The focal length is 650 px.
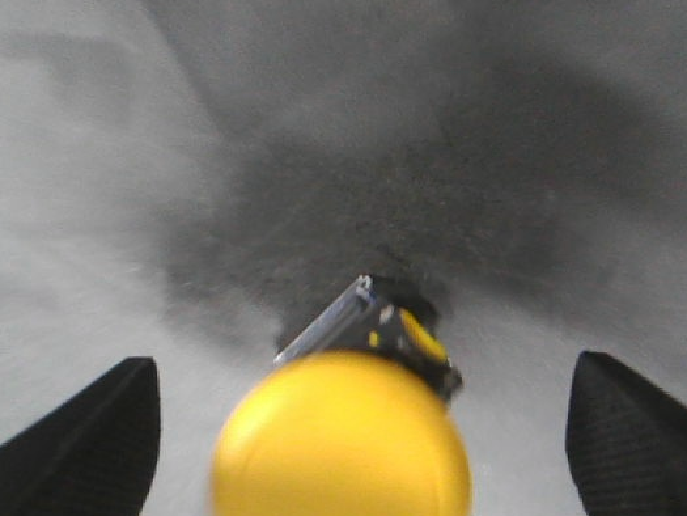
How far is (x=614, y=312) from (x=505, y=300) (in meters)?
0.03

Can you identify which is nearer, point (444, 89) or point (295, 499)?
point (295, 499)

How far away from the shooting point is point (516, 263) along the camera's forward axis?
166 millimetres

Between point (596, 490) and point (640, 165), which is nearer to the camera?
point (596, 490)

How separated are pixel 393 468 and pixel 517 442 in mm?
88

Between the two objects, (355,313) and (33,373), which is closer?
(355,313)

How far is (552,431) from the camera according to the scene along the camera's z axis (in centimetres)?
17.0

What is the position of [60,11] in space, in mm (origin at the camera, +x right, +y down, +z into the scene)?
(-71, -62, 166)

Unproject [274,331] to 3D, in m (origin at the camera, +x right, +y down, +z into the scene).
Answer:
(-0.018, 0.019, 0.171)

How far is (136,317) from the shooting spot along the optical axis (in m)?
0.17

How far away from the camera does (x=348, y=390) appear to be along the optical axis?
9.4cm

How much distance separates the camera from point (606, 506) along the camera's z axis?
0.346ft

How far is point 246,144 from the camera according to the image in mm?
166

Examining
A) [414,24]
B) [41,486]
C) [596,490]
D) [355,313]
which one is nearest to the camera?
[41,486]

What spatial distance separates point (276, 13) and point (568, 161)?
83 mm

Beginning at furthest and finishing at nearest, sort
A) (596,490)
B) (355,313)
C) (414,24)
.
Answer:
(414,24) > (355,313) > (596,490)

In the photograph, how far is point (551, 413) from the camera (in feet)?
0.56

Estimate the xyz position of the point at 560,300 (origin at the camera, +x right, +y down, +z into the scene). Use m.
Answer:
(0.056, 0.011, 0.166)

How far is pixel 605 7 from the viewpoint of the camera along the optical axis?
15.9 cm

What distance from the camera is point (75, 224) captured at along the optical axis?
171 mm

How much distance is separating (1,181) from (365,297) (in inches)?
3.96

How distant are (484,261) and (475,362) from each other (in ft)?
0.09

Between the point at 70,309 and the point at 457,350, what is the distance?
0.10 meters
